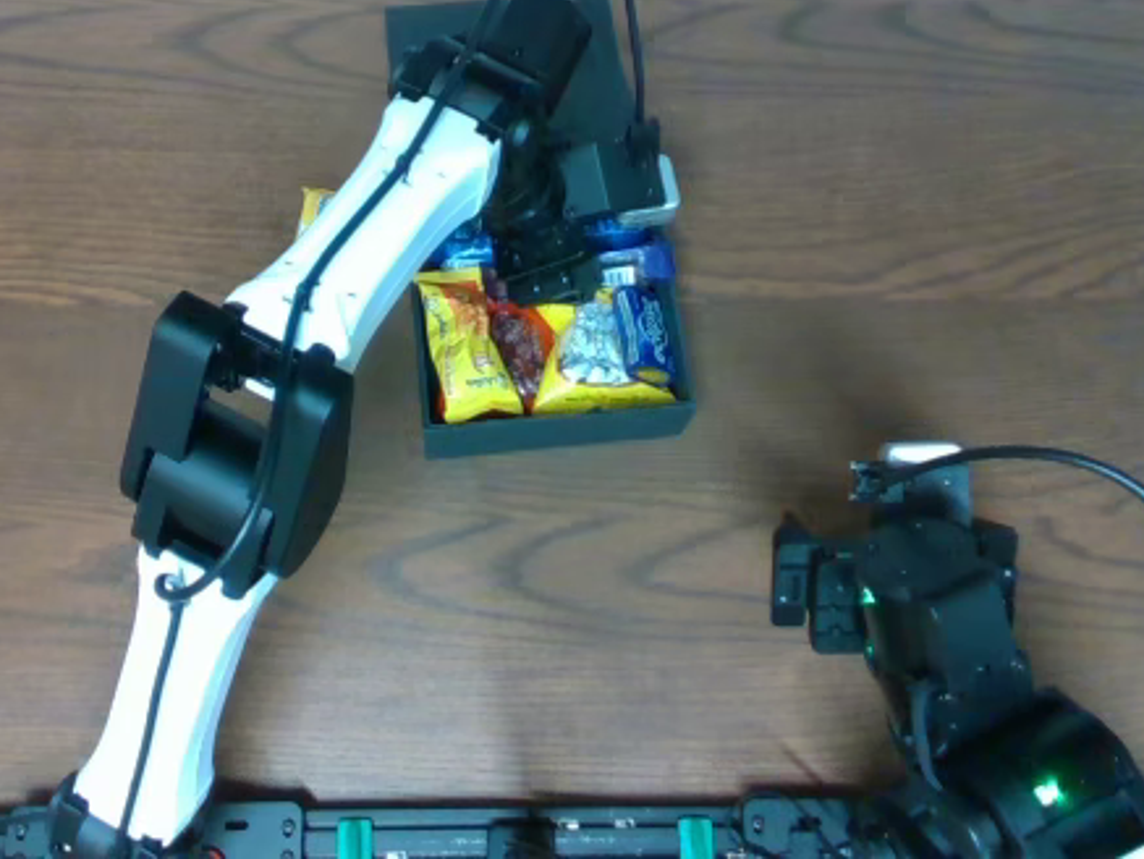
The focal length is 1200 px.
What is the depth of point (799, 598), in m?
0.723
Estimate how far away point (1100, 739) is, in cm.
54.1
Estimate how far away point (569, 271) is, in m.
0.818
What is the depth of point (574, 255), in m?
0.797
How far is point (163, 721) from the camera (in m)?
0.631
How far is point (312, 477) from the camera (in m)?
0.544
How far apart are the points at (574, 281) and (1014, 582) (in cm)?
33.5
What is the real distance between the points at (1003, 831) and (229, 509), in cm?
38.1
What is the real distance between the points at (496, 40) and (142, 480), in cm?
33.5
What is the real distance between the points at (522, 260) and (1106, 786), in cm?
46.0
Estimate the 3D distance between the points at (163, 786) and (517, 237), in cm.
40.7
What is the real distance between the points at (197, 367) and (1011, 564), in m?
0.491
